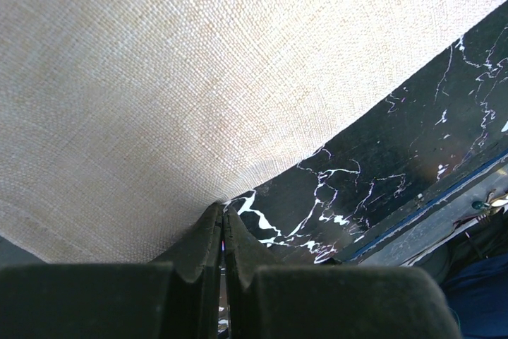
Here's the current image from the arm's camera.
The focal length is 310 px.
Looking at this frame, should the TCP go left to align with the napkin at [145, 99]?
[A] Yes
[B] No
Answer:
[A]
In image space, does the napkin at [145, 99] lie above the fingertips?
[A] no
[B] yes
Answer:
[B]
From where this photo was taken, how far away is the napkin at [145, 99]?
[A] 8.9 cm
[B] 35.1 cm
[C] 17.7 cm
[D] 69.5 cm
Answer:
[A]
